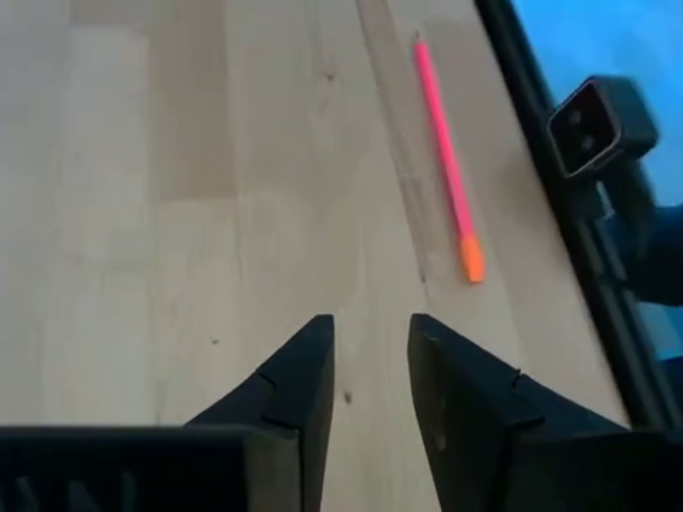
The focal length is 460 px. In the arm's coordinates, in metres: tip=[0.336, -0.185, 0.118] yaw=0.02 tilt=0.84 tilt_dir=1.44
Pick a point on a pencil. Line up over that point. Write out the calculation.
Pencil: pixel (470, 246)
Where the gripper would land: (310, 417)
Offset right in the image ≈ 0.085 m
Offset up in the image ≈ 0.089 m
Image right, in the arm's axes = (cos(yaw), sin(yaw)) = (cos(0.02), sin(0.02)) = (1.000, 0.020)
Image up, in the arm's axes = (-sin(yaw), cos(yaw)) = (-0.020, 1.000)
Move = offset right × image right + offset up × image up = 0.085 × (1.000, 0.020) + 0.089 × (-0.020, 1.000) = (0.083, 0.091) m
New position = tip + move = (0.336, -0.185) + (0.083, 0.091) = (0.419, -0.094) m
Distance to move = √(0.083² + 0.091²) = 0.123 m
Already lined up (within 0.02 m)? 0.123 ≥ 0.02, so no
